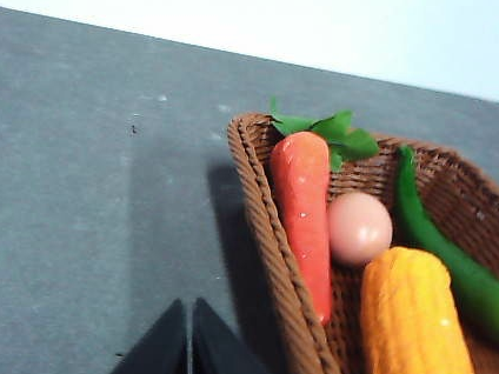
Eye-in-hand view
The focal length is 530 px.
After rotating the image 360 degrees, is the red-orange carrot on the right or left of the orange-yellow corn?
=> left
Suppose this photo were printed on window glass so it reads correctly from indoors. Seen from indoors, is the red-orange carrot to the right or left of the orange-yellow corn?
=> left
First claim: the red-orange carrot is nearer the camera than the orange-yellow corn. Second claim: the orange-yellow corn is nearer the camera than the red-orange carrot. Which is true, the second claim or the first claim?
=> the second claim
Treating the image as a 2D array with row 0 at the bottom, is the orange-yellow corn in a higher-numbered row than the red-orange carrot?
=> no
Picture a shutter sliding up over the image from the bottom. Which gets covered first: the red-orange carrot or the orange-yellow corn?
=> the orange-yellow corn
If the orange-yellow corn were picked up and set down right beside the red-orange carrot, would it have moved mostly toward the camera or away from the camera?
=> away from the camera
